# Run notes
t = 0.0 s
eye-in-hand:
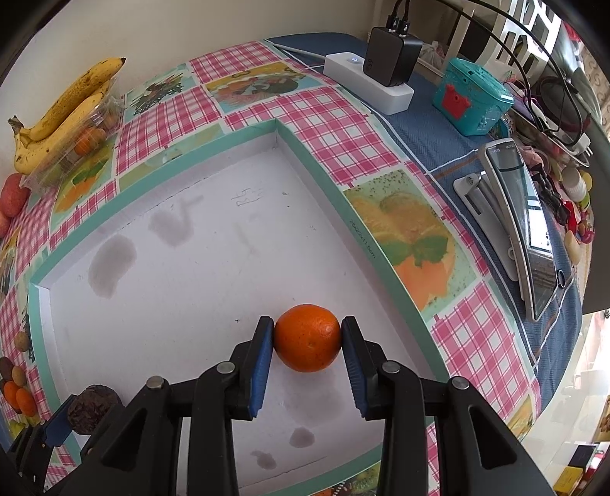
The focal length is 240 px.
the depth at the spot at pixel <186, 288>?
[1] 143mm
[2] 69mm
1
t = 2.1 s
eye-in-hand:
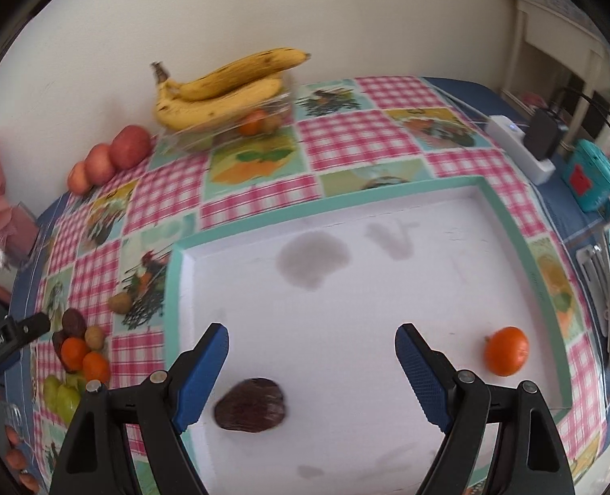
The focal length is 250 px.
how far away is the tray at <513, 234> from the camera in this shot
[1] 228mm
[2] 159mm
2
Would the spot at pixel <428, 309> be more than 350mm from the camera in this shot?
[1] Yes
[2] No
2
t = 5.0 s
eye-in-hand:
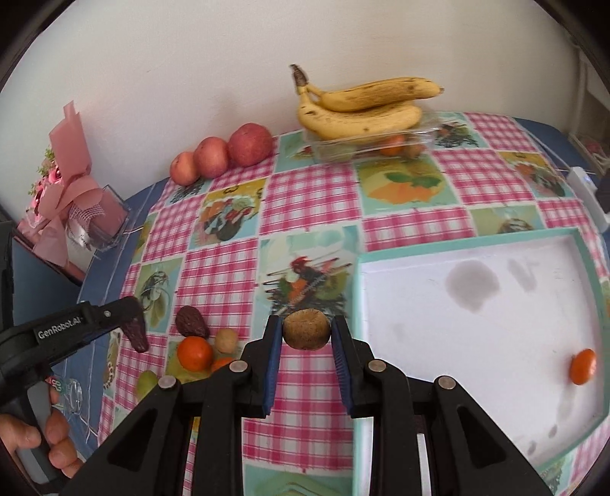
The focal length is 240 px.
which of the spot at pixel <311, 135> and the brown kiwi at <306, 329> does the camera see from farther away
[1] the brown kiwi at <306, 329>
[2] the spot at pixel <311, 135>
2
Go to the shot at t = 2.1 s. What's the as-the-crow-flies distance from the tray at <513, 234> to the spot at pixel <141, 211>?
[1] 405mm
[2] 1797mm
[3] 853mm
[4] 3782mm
1
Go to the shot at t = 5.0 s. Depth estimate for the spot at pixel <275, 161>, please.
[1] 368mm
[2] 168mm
1
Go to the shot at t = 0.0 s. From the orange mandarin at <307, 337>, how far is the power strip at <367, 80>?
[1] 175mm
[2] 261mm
2
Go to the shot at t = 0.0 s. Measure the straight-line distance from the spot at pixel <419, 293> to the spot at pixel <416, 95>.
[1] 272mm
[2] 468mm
1
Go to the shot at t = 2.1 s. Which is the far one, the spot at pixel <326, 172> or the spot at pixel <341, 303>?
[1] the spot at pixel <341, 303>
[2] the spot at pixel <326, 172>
2
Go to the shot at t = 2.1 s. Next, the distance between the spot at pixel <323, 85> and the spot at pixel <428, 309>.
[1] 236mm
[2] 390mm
2
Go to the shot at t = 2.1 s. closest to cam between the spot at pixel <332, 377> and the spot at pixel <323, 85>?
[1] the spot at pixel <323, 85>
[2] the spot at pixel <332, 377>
2
